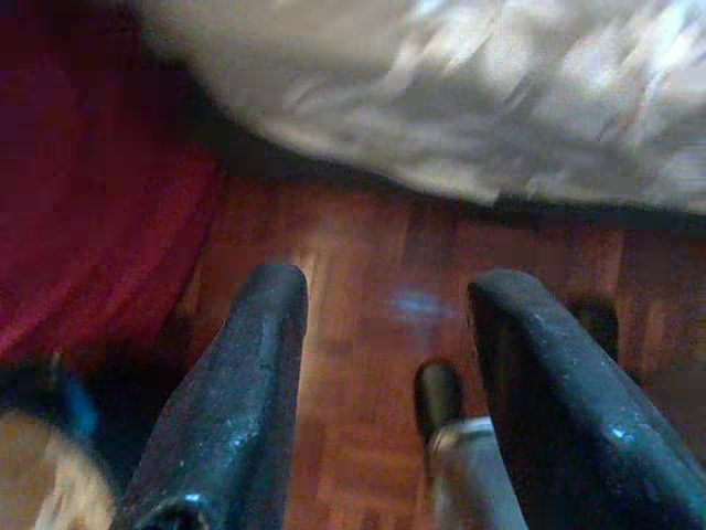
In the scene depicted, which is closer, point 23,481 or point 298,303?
point 298,303

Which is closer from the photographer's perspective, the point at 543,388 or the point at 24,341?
the point at 543,388

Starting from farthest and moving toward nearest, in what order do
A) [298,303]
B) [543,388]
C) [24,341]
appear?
1. [24,341]
2. [298,303]
3. [543,388]

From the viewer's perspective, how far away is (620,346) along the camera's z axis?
0.657 m

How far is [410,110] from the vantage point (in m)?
0.320

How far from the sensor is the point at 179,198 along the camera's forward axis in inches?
22.76

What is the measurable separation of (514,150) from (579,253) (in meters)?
0.376

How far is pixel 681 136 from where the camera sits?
0.303m

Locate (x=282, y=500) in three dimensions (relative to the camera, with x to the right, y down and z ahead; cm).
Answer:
(-1.2, 3.7, 6.9)

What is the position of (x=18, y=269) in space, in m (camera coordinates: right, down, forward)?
(-0.303, 0.004, 0.387)

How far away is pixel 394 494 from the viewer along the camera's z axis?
0.663 meters

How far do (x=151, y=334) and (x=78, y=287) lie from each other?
0.216 metres

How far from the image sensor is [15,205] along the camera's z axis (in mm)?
366

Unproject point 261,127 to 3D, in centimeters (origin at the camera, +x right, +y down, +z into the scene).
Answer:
(-8.7, -12.4, 39.8)

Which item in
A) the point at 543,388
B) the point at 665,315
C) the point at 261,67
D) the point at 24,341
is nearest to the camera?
the point at 543,388

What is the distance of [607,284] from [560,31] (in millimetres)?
504

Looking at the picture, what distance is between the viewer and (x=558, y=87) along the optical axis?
0.279 m

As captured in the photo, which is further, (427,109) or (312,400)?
(312,400)

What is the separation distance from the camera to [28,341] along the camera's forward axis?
0.436 meters

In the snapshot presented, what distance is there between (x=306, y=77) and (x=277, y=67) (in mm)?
20

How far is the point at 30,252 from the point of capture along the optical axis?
0.393 meters

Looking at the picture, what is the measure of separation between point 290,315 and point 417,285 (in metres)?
0.600

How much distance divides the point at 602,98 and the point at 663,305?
20.07 inches
